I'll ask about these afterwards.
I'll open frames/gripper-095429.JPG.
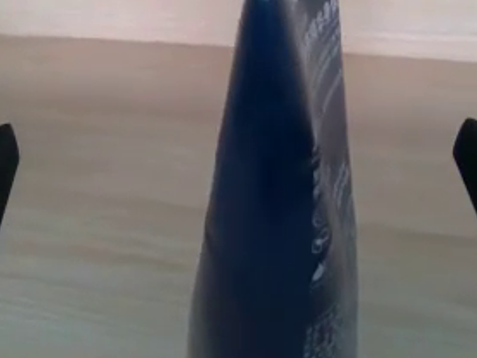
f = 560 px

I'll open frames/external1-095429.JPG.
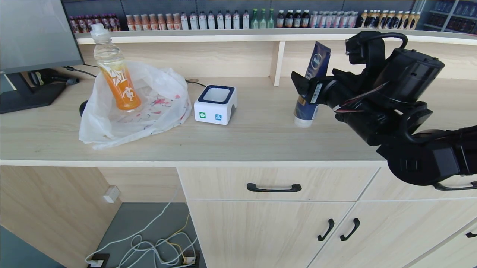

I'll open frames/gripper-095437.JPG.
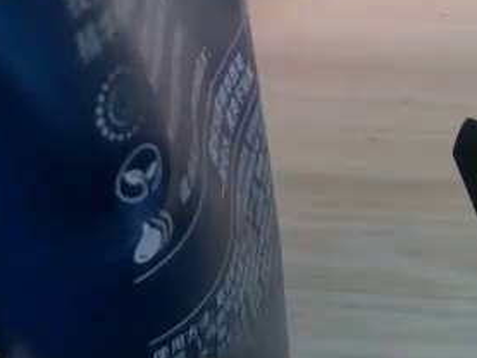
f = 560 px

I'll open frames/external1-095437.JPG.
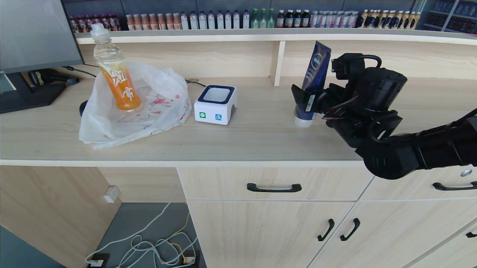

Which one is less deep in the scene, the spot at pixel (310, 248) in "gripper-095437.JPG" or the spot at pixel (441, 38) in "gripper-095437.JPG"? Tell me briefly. Going with the spot at pixel (310, 248) in "gripper-095437.JPG".
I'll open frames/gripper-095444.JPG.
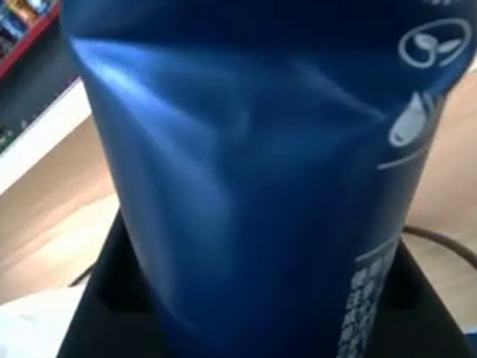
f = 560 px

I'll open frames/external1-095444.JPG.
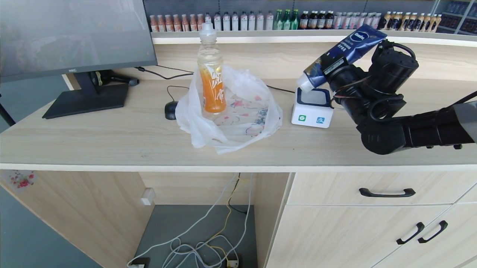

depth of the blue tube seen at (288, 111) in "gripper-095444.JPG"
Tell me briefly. Close to 0.051m.
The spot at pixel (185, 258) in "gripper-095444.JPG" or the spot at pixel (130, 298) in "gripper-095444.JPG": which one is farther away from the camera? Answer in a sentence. It would be the spot at pixel (130, 298) in "gripper-095444.JPG".
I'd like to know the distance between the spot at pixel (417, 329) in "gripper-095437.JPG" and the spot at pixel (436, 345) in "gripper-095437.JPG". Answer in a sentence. They're about 0.008m apart.
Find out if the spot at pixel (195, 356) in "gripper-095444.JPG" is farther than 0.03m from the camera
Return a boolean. true
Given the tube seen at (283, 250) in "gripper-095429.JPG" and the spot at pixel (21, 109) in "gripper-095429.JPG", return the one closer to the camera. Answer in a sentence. The tube seen at (283, 250) in "gripper-095429.JPG" is nearer the lens.
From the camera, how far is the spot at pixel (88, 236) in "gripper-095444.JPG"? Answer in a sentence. It's roughly 0.562m from the lens.
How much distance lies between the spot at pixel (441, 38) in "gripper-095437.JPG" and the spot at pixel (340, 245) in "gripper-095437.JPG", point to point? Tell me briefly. roughly 0.184m
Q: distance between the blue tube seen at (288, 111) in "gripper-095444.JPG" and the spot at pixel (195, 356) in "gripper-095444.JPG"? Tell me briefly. approx 0.035m
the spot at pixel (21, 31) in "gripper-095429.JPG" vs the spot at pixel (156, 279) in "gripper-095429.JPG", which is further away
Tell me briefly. The spot at pixel (21, 31) in "gripper-095429.JPG", by depth.
